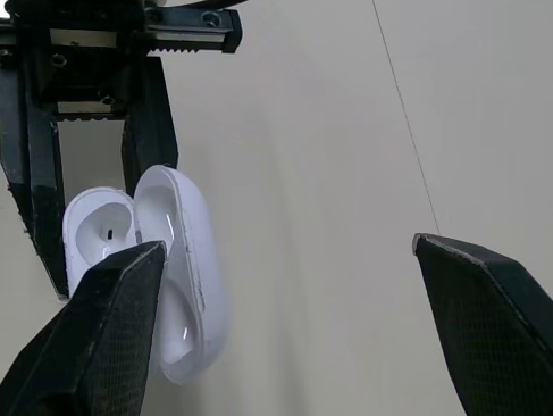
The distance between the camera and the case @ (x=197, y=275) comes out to 99 millimetres.
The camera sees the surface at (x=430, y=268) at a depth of 97 millimetres.
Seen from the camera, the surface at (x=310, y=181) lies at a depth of 298 millimetres.
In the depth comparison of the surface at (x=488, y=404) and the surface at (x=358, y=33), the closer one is the surface at (x=488, y=404).
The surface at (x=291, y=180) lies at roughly 292 millimetres from the camera.
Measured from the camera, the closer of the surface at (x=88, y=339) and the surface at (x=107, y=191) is the surface at (x=88, y=339).
